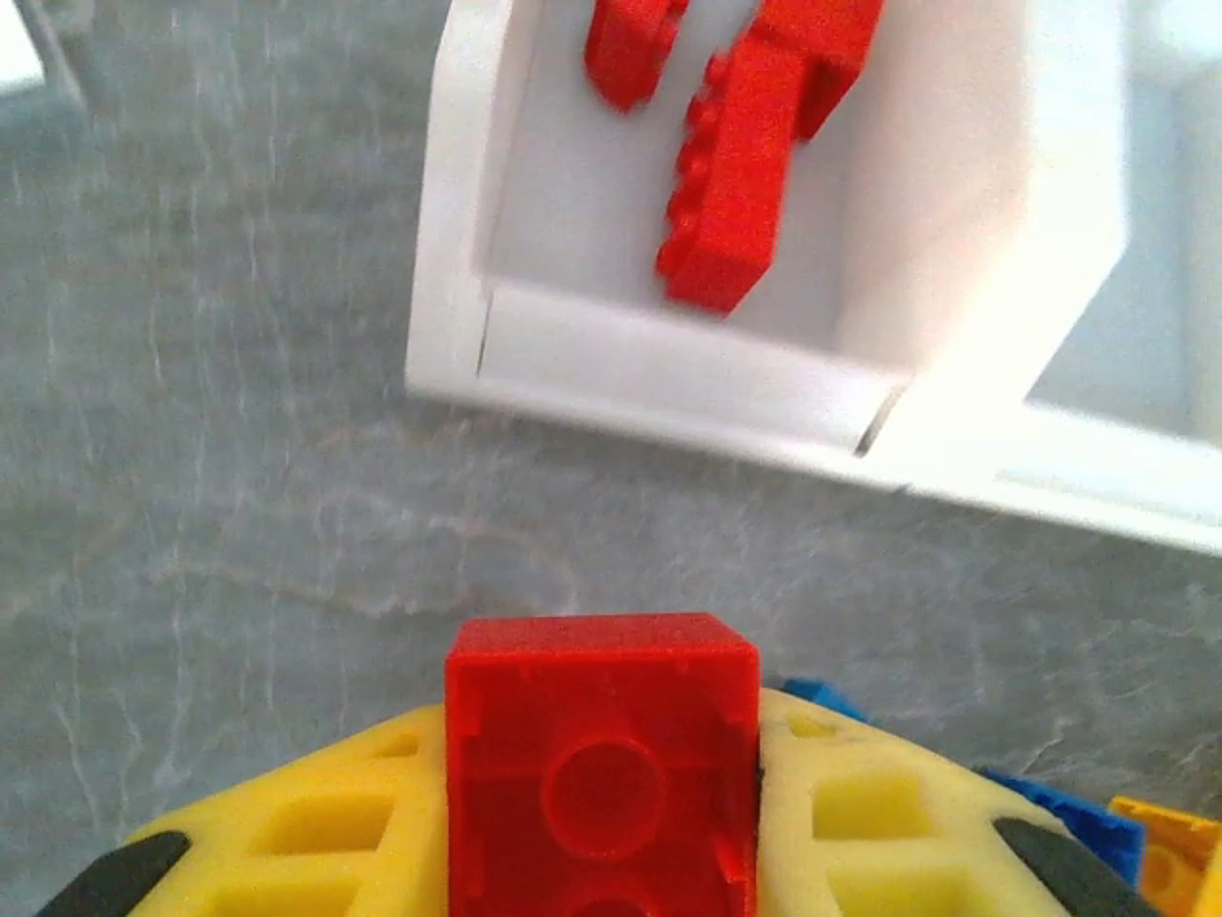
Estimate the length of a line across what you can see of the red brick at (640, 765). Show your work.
Actual size ≈ 3.1 cm
Edges: (447, 765), (757, 765)
Apparent size = 757 − 447 = 310 px
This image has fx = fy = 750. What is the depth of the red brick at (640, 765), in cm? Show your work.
Depth = focal length × actual size / apparent size = 750 × 3.1 / 310 = 7.5 cm
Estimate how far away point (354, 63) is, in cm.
20.6
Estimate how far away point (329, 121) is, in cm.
20.1
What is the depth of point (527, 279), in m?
0.200
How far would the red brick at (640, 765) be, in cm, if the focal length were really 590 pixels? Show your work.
Depth = focal length × actual size / apparent size = 590 × 3.1 / 310 = 5.9 cm
